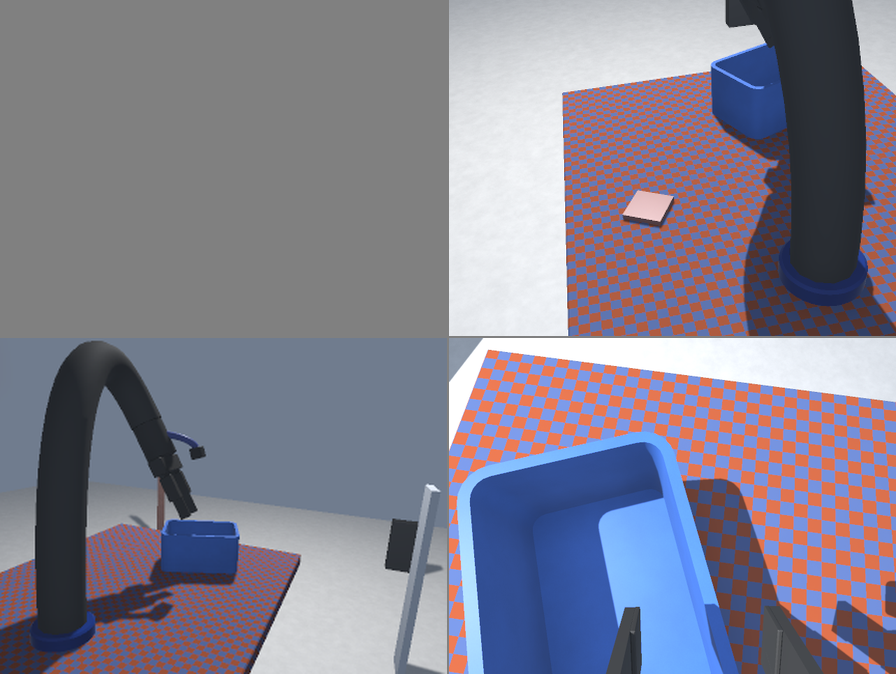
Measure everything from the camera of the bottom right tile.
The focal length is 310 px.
lens-to-bin at pixel [586, 562] distance:
9 in
the point at [618, 371] z distance from camera:
11 in
closest between the point at [846, 529] and the point at [504, 498]:
the point at [504, 498]
more remote of the point at [615, 442] and the point at [794, 527]:
the point at [794, 527]
